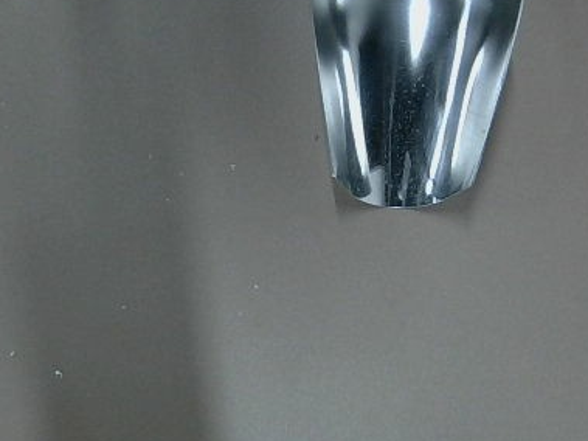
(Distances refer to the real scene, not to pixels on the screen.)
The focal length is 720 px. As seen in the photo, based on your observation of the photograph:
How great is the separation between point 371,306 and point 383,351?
2.4cm

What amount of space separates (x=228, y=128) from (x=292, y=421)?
156 mm

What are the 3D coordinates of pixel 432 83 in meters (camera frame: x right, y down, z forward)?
(0.067, -0.066, 0.350)

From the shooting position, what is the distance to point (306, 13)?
0.371m

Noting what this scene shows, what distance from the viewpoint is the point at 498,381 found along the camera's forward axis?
36.8 cm

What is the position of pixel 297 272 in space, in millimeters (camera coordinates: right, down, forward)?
(2, 27, 371)

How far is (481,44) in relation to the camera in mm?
345

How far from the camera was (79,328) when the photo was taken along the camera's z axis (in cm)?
37.5

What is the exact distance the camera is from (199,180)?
1.223 ft

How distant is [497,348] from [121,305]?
0.644 feet

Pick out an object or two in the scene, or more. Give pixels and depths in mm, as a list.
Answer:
- metal scoop [418,48]: 348 mm

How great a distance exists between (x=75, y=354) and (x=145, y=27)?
175 mm

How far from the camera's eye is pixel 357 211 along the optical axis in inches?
14.57

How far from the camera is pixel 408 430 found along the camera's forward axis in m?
0.369

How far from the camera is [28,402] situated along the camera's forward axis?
1.234 feet
